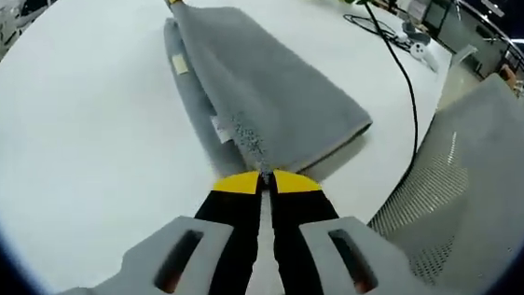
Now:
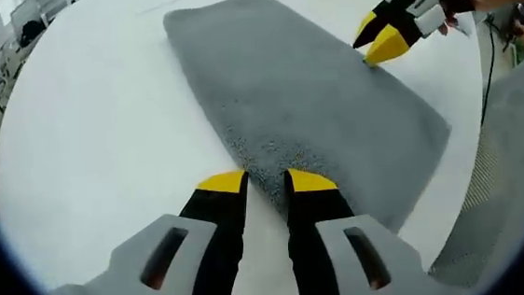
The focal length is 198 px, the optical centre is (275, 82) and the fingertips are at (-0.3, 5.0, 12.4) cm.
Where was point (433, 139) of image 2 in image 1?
[351, 127]
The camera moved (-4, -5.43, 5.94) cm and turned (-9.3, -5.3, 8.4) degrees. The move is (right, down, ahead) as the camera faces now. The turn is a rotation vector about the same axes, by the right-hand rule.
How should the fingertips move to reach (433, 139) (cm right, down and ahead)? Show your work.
Same point in image 1: (351, 127)
Lens distortion: too large to triangulate
Depth ≈ 13.7 cm
Right of the camera ≈ 15.0 cm
Down from the camera ≈ 5.5 cm
Offset = (right, down, depth) - fingertips = (15.0, 5.5, 13.7) - (-0.3, 5.0, 12.4) = (15.3, 0.5, 1.3) cm
Between the fingers? no
